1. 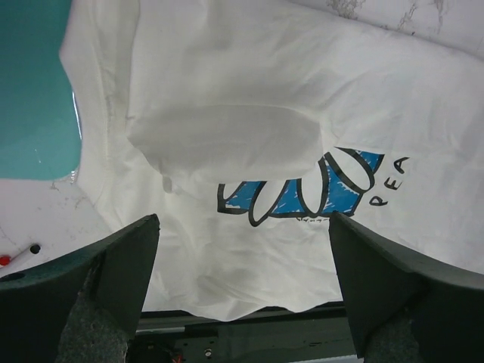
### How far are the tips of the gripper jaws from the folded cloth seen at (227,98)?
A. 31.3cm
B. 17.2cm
B

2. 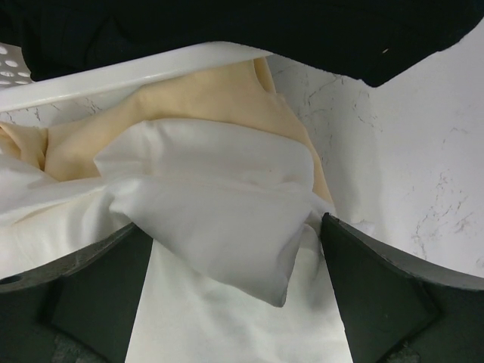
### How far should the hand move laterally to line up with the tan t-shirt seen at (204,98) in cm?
1.6cm to the left.

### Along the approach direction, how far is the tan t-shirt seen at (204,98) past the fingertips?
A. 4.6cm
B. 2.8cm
A

